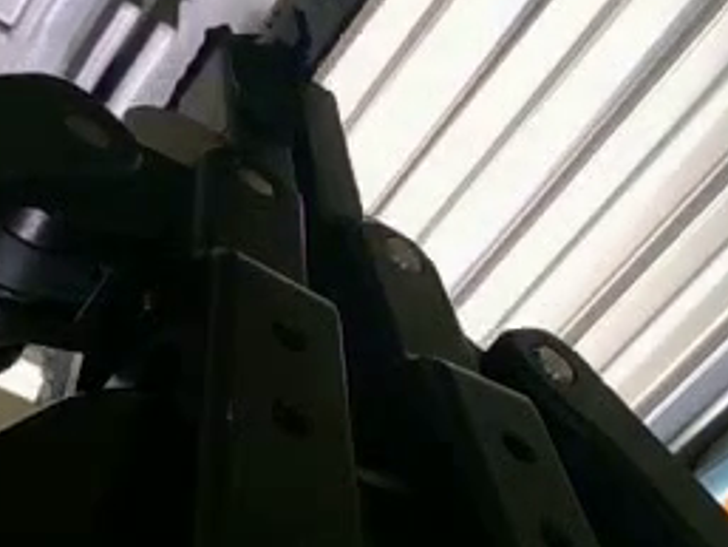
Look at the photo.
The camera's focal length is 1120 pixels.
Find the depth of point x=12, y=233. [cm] around 9.9 centimetres
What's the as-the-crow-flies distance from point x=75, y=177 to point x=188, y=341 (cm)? around 2.0 centimetres
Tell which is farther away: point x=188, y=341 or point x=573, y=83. point x=573, y=83
